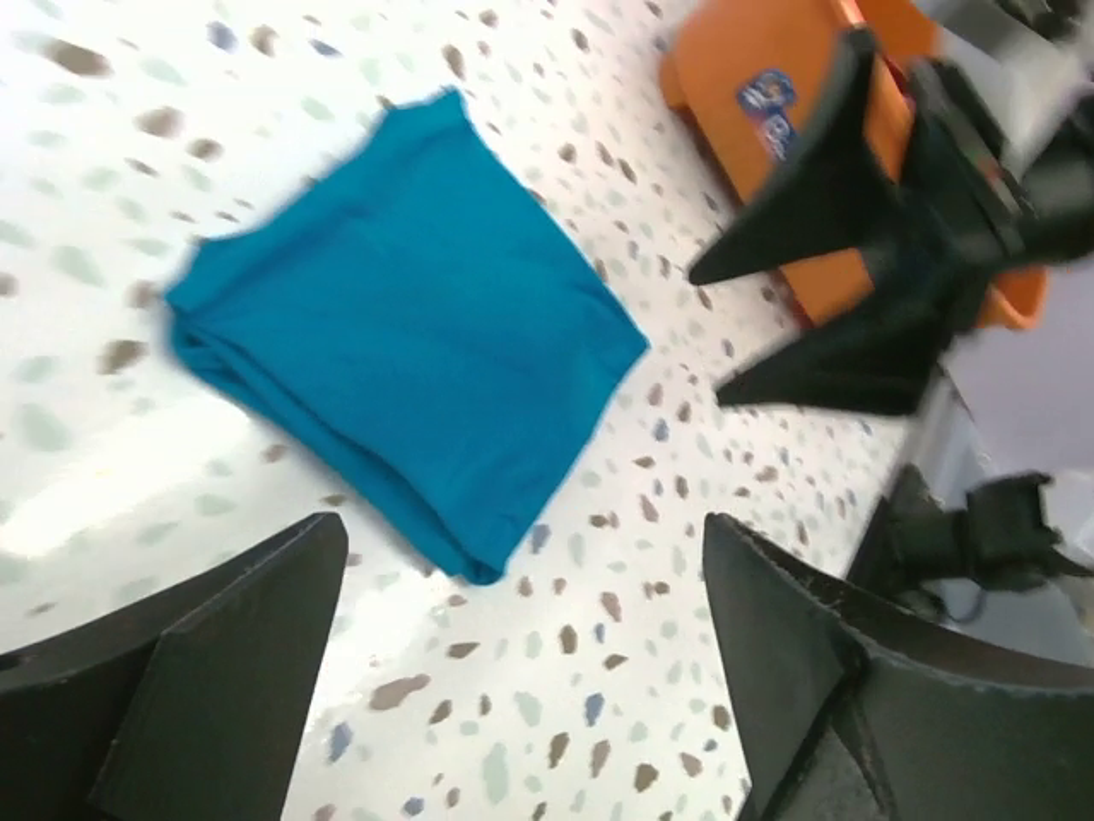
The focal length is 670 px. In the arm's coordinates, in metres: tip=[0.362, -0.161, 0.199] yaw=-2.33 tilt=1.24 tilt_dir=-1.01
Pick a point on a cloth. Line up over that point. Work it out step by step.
Cloth: at (412, 317)
Going straight down, the gripper lands at: (278, 579)
Gap right in the image ~ 0.050 m
Gap up in the image ~ 0.138 m
Image right, in the arm's axes = (cos(yaw), sin(yaw)) = (cos(-2.33), sin(-2.33)) = (-0.688, -0.725)
Image up, in the arm's axes = (-sin(yaw), cos(yaw)) = (0.725, -0.688)
Move = gap right * image right + gap up * image up = 0.050 * (-0.688, -0.725) + 0.138 * (0.725, -0.688) = (0.066, -0.131) m
Goal = tip + move = (0.362, -0.161) + (0.066, -0.131) = (0.428, -0.292) m
Length of the move = sqrt(0.066**2 + (-0.131)**2) = 0.147 m
Lined up before moving (within 0.02 m)? 0.147 >= 0.02, so no
